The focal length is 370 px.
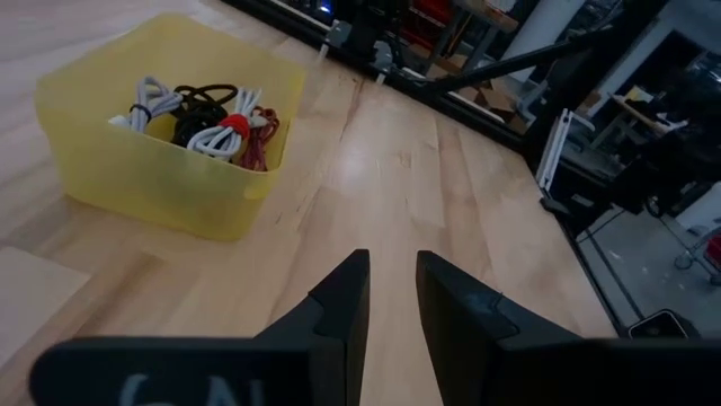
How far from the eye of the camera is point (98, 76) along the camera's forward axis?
0.222 m

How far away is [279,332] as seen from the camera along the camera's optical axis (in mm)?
60

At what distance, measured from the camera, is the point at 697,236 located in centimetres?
349.0

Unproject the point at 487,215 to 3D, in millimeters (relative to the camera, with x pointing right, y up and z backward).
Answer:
(149, -11, -437)

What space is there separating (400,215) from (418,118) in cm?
27.7

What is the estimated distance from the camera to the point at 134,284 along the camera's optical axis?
0.192 m

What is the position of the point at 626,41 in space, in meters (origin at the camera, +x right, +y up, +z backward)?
(0.406, 0.255, -0.555)

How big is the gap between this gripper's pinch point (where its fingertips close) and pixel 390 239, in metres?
0.212

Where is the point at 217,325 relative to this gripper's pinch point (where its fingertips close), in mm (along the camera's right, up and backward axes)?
(-89, -45, -87)

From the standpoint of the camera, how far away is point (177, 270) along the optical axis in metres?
0.209

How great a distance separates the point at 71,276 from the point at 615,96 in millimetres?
4944

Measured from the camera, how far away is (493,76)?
62.0 cm

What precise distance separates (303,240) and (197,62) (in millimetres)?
194

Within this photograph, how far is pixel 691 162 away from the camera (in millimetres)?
594

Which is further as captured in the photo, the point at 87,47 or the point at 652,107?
the point at 652,107

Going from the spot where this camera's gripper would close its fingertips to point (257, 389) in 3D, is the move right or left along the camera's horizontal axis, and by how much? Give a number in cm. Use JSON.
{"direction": "left", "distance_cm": 2.0}

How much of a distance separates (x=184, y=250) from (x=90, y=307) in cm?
5.6

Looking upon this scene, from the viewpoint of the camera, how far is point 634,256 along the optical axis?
293.0cm

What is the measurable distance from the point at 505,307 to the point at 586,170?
75.9 centimetres

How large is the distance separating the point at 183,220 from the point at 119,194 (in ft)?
0.119

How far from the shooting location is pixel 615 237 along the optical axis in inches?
120.63

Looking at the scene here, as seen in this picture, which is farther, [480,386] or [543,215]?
[543,215]

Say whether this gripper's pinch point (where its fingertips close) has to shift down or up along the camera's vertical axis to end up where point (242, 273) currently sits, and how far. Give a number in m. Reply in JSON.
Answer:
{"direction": "down", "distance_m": 0.023}

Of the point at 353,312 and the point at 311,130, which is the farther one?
the point at 311,130

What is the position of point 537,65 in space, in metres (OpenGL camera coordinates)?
(0.290, 0.234, -0.602)

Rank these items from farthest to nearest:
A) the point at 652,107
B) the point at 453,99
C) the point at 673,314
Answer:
the point at 652,107, the point at 453,99, the point at 673,314

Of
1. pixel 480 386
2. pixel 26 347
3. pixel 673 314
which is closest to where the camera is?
pixel 480 386
